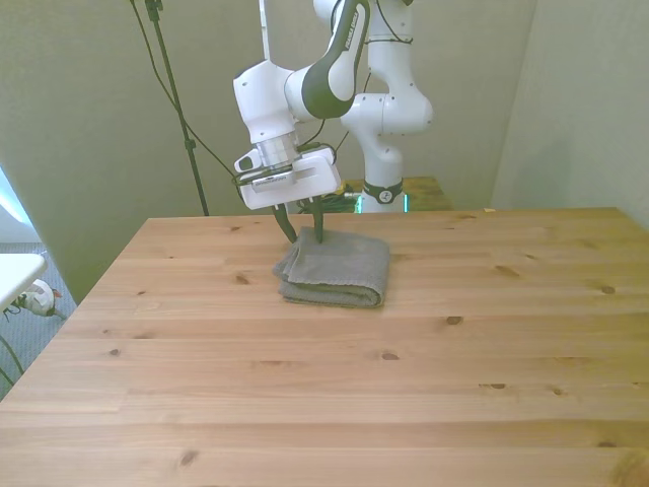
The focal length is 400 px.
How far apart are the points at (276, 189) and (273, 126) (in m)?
0.12
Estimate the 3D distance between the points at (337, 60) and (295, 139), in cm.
15.3
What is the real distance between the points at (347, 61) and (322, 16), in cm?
17.3
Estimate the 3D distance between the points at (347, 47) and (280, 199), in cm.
29.8
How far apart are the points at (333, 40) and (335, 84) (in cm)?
9.5
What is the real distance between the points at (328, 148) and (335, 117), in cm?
5.6
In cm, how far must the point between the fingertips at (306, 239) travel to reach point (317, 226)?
4.8
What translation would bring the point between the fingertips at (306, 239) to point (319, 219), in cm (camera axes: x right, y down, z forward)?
2.8, -4.0, -4.1
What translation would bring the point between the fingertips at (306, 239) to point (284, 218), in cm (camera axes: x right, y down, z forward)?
-4.5, -4.3, -1.2
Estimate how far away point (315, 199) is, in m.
0.77
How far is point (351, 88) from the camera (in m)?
0.69
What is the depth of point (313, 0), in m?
0.80
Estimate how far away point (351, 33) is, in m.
0.71
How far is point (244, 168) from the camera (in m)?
0.76
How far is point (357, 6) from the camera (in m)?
0.72
